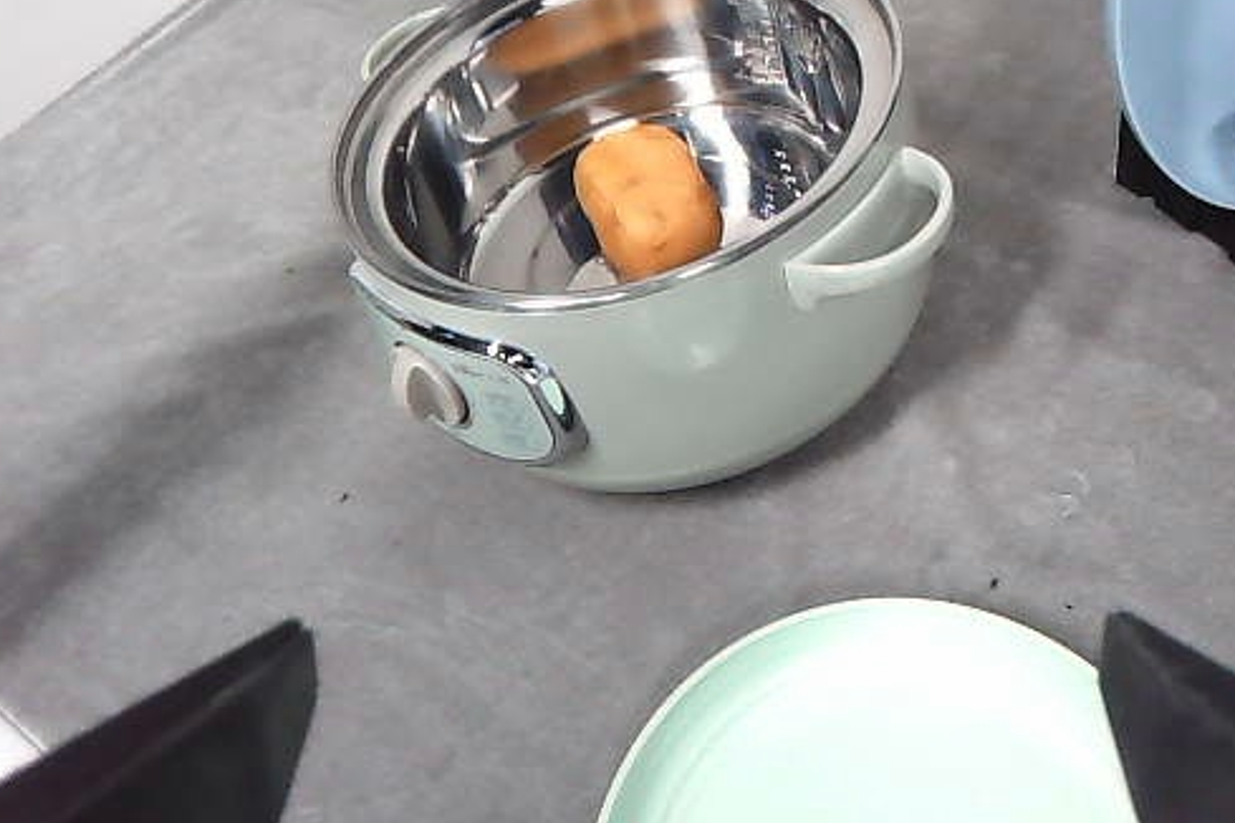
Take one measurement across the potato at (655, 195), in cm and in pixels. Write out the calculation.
Physical span ≈ 5.3 cm
Edges: (591, 223), (702, 175)
Span in pixels = √((702 − 591)² + (223 − 175)²) = 121 px
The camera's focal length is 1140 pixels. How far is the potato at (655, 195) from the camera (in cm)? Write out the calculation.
Distance from the camera = focal length × physical span ÷ span in pixels = 1140 × 5.3 ÷ 121 = 49.9 cm
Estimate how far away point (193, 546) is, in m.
0.539
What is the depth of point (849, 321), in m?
0.434
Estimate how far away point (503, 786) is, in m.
0.431
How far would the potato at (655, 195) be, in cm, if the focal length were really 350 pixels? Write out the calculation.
Distance from the camera = focal length × physical span ÷ span in pixels = 350 × 5.3 ÷ 121 = 15.3 cm
